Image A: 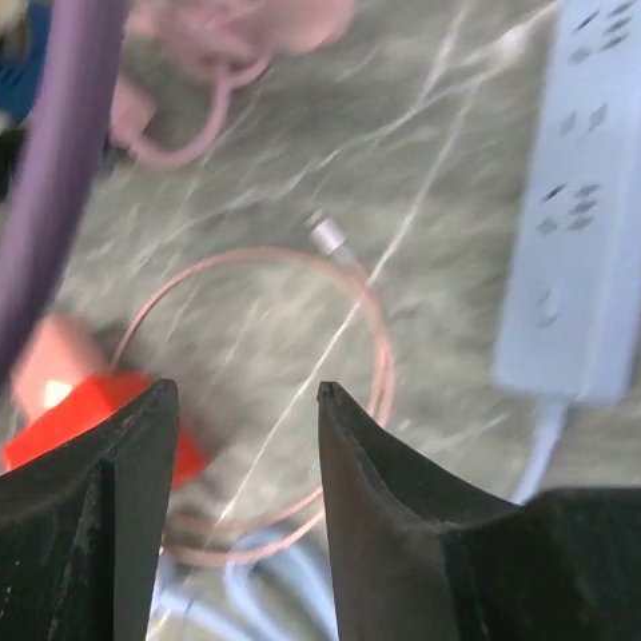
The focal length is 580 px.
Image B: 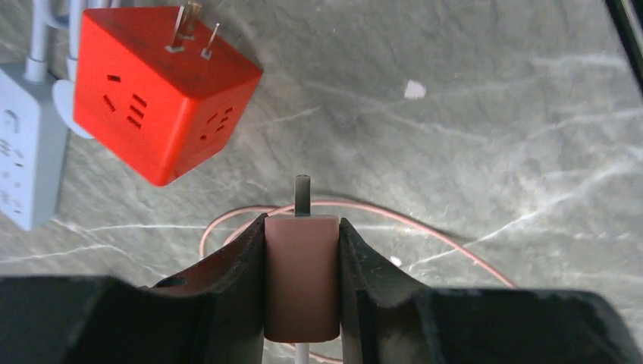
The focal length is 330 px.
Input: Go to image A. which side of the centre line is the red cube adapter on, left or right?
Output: Left.
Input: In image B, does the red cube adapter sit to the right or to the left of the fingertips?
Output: Left.
